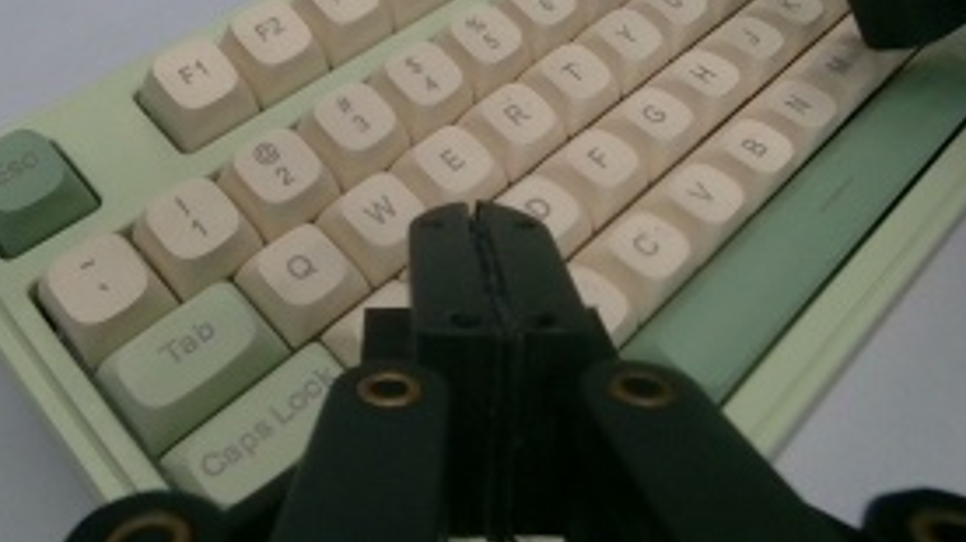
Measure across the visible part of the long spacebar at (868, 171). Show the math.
Real span ~ 1.7 cm
Opposite edges: (834, 138), (894, 197)
Apparent span = sqrt((894 - 834)**2 + (197 - 138)**2) = 84 px
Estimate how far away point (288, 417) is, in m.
0.12
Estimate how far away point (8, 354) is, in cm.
12.6
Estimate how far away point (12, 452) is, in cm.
14.2
